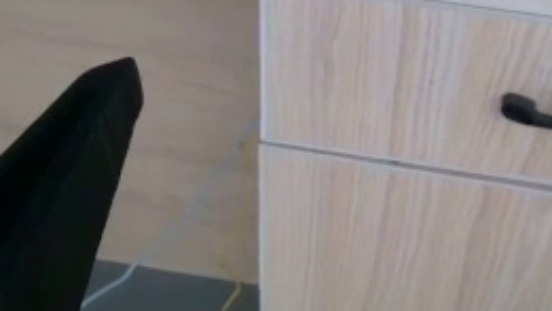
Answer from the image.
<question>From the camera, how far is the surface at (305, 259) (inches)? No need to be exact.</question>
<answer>Somewhere near 24 inches.</answer>
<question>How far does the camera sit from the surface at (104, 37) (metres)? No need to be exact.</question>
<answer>It's roughly 1.13 metres from the lens.</answer>
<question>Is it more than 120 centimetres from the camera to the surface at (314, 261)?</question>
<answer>No</answer>
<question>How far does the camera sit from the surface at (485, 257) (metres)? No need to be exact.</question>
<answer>0.55 metres.</answer>
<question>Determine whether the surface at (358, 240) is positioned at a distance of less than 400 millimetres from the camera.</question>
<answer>No</answer>
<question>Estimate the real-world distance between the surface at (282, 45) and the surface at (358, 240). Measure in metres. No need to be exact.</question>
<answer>Around 0.19 metres, point to point.</answer>
